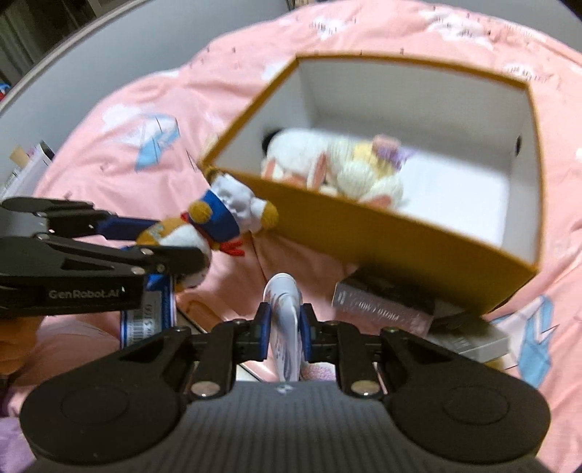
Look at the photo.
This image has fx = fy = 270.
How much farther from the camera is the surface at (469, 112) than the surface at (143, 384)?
The distance from the camera to the surface at (469, 112) exceeds that to the surface at (143, 384) by 17.1 cm.
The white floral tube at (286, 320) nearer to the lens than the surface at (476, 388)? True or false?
false
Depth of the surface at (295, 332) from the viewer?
Measured from the camera, the surface at (295, 332) is 11.8 cm away.
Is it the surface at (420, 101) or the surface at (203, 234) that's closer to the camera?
Between the surface at (420, 101) and the surface at (203, 234), the one closer to the camera is the surface at (203, 234).
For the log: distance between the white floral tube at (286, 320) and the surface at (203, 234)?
The distance of the white floral tube at (286, 320) from the surface at (203, 234) is about 10.3 cm.
